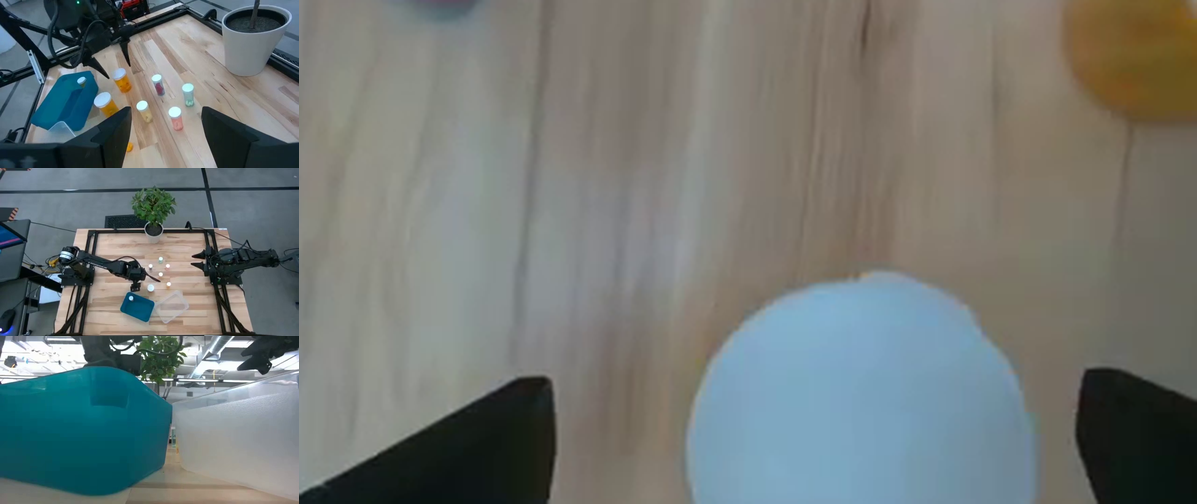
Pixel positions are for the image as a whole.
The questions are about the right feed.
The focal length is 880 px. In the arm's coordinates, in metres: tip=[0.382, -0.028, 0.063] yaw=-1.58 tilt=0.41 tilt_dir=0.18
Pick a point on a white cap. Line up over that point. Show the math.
White cap: at (861, 453)
Where the gripper would land: (810, 409)
Offset right in the image ≈ 0.007 m
Offset up in the image ≈ -0.005 m
Image right, in the arm's axes = (cos(yaw), sin(yaw)) = (cos(-1.58), sin(-1.58)) = (-0.009, -1.000)
Image up, in the arm's axes = (-sin(yaw), cos(yaw)) = (1.000, -0.009)
Move = offset right * image right + offset up * image up = 0.007 * (-0.009, -1.000) + (-0.005) * (1.000, -0.009) = (-0.005, -0.007) m
New position = tip + move = (0.382, -0.028) + (-0.005, -0.007) = (0.377, -0.035) m
Distance to move = sqrt((-0.005)^2 + (-0.007)^2) = 0.009 m
Already lined up (within 0.02 m)? 0.009 < 0.02, so yes
